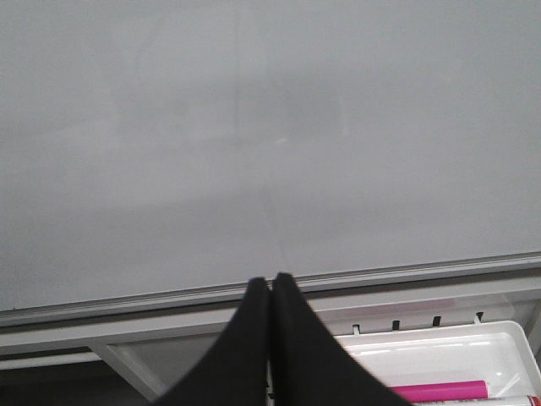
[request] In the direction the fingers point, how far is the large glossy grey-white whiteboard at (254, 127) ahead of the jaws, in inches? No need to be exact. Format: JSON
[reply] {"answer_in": 6}
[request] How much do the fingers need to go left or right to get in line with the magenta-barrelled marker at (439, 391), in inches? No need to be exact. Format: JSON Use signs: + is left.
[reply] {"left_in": -6}
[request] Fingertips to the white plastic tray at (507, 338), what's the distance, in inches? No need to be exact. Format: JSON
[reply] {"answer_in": 15}
